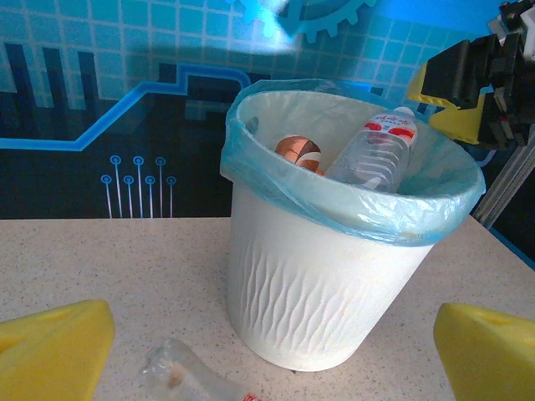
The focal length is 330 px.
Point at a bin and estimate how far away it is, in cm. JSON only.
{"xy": [326, 251], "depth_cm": 29.7}
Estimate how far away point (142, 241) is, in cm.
57.9
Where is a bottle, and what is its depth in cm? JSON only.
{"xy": [372, 162], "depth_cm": 31.6}
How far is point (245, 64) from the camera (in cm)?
51.2
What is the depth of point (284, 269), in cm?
33.7
